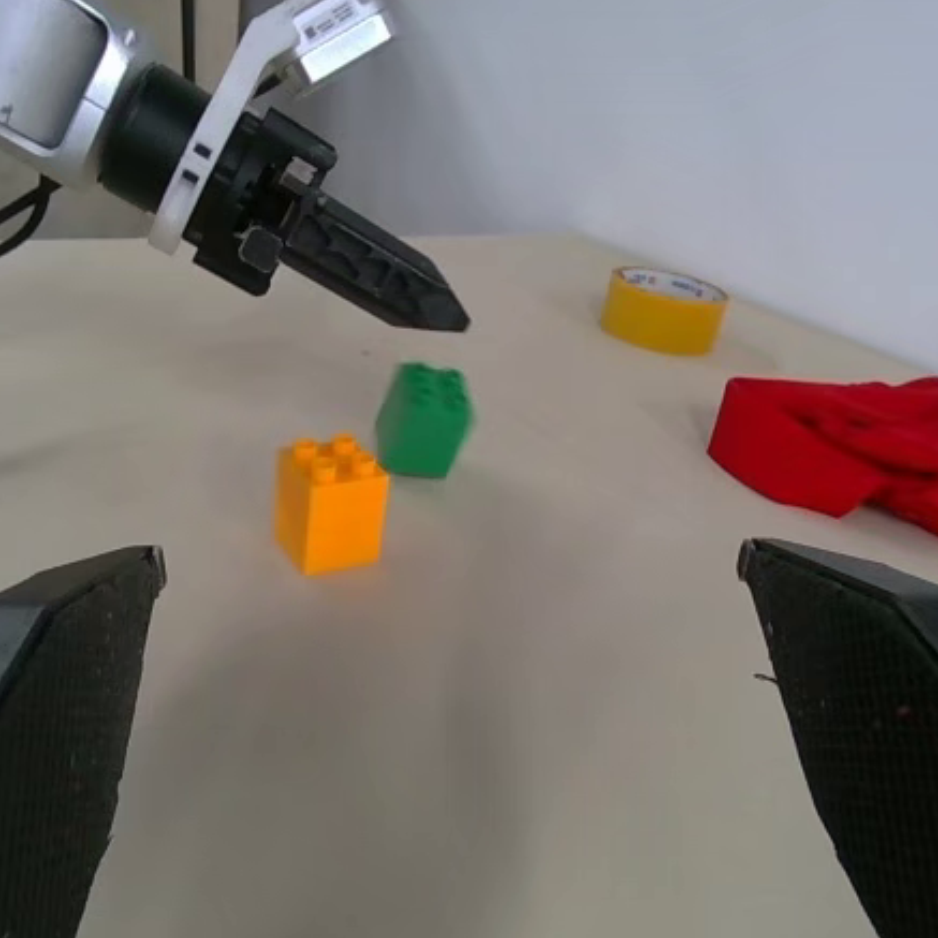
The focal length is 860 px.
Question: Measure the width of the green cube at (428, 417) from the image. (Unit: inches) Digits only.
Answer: 1.5

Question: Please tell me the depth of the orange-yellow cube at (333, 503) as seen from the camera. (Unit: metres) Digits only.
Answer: 0.300

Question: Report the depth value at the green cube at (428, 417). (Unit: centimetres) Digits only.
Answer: 33.6

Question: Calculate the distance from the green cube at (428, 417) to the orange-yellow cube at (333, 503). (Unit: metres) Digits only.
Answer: 0.059

